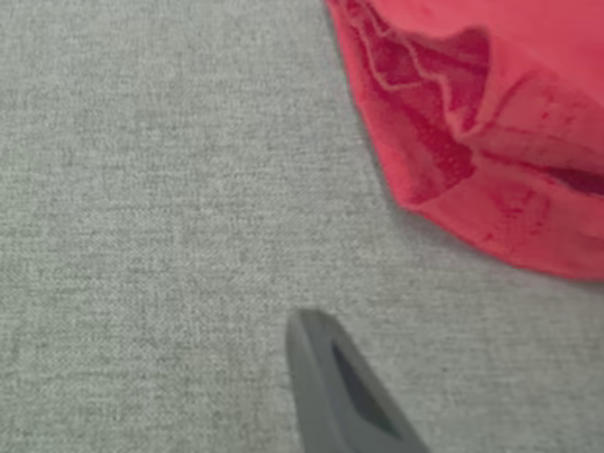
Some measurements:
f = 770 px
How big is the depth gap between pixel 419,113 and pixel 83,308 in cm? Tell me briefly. 3.2 cm, approximately.
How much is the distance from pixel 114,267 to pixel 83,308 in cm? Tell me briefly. Just about 1.2 cm.
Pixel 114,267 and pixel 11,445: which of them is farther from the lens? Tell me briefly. Looks like pixel 114,267.
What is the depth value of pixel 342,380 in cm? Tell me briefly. Somewhere near 9.7 cm.
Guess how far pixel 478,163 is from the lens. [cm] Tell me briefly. Maybe 17.0 cm.
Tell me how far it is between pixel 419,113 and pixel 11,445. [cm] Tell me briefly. Somewhere around 11.7 cm.
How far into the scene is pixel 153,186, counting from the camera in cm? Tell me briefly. Close to 18.1 cm.
